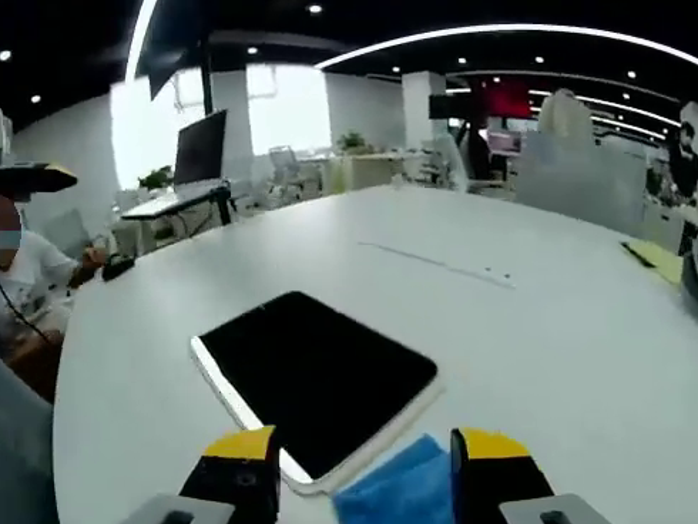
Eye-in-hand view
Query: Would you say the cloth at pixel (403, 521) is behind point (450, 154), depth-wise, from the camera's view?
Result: no
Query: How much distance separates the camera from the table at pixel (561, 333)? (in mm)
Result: 271 millimetres
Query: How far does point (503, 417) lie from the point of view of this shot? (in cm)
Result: 18.9 centimetres
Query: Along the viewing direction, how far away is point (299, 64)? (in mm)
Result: 4832 millimetres
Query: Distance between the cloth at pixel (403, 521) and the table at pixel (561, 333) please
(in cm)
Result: 26.7 centimetres
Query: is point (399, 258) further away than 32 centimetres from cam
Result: yes
